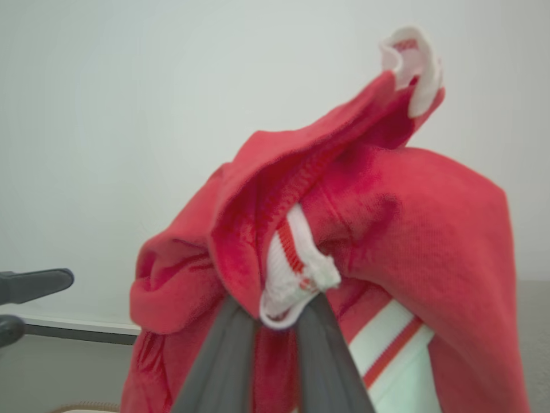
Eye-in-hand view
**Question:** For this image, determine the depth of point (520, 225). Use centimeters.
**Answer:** 55.5 cm

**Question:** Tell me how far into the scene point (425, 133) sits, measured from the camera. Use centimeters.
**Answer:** 53.9 cm

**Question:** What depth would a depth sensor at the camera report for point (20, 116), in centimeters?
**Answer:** 64.0 cm

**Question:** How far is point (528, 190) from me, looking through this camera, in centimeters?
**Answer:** 53.7 cm

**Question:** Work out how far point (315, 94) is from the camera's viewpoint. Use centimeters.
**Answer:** 55.2 cm

